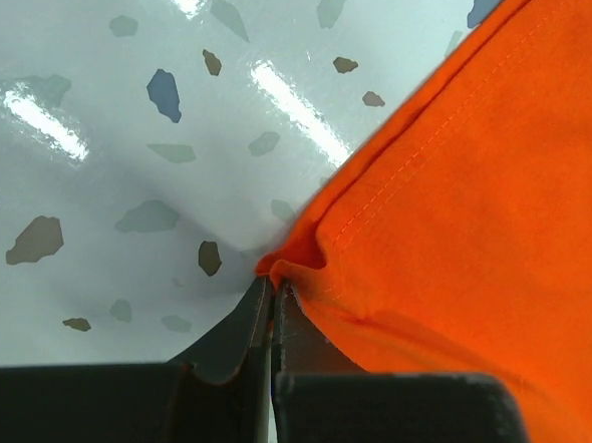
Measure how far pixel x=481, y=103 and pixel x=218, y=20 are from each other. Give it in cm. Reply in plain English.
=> Straight line: 10.3 centimeters.
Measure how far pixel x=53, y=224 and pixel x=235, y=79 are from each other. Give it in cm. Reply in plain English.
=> Straight line: 7.5 centimeters.
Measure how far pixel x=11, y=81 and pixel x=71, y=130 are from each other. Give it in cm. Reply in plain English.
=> Straight line: 1.9 centimeters.
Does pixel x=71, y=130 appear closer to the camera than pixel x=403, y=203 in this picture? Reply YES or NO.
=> YES
